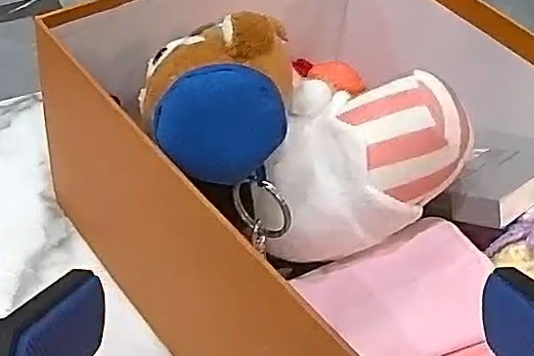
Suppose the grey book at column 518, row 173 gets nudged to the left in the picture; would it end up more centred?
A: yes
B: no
A

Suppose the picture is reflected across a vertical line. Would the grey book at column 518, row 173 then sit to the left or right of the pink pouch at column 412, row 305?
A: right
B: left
B

